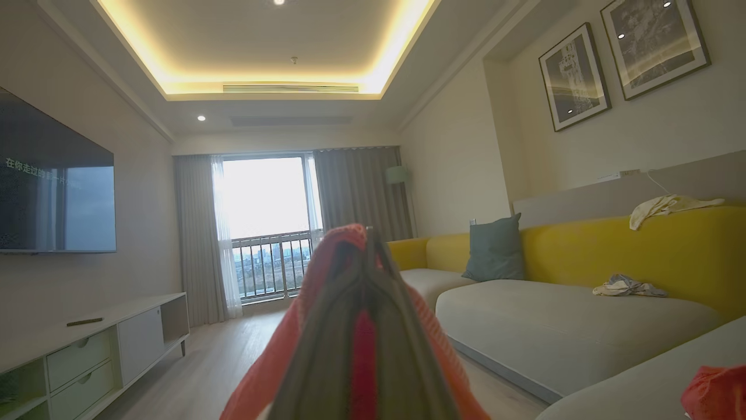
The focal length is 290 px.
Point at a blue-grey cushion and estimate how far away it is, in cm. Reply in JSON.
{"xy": [495, 247], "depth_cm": 185.6}
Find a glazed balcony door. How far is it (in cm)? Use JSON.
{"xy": [266, 198], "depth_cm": 353.7}
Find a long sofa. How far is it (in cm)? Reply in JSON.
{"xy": [583, 326], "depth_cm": 91.2}
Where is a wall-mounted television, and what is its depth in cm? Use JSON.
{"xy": [55, 193], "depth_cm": 133.5}
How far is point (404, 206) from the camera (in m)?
3.909
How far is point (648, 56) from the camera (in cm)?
153.7
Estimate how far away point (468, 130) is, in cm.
268.6
